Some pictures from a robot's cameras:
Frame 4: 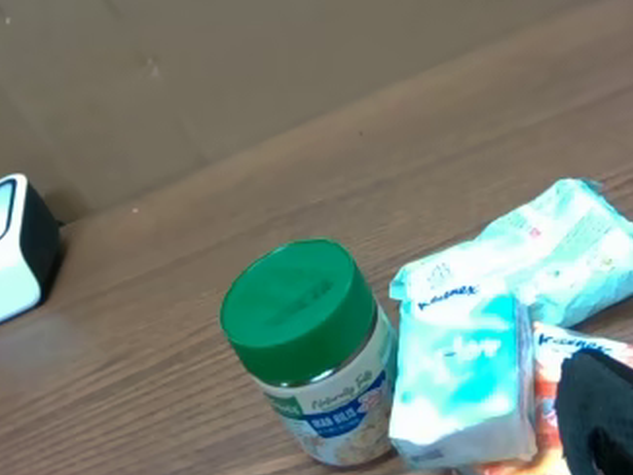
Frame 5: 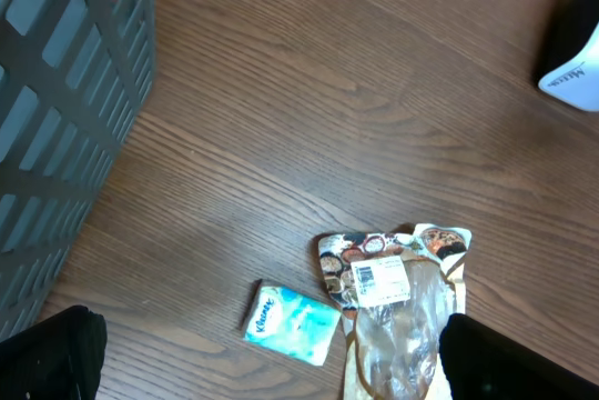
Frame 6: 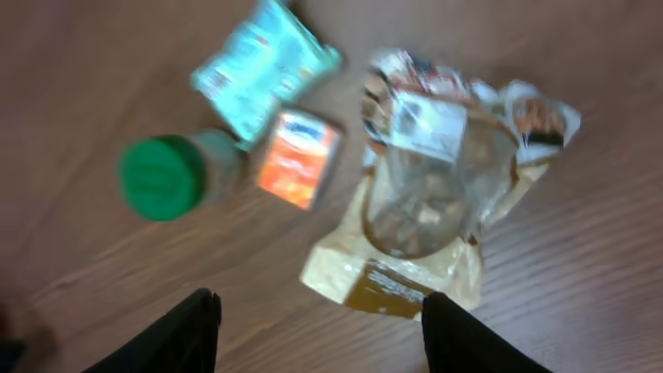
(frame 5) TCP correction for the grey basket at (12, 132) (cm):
left 9.2 and up 3.7
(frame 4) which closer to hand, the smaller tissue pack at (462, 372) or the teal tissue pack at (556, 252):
smaller tissue pack
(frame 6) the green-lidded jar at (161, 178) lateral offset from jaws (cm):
left 12.8
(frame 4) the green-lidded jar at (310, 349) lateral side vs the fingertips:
right
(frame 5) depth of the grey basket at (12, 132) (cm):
13.0
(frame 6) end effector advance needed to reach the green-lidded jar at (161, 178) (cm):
16.0
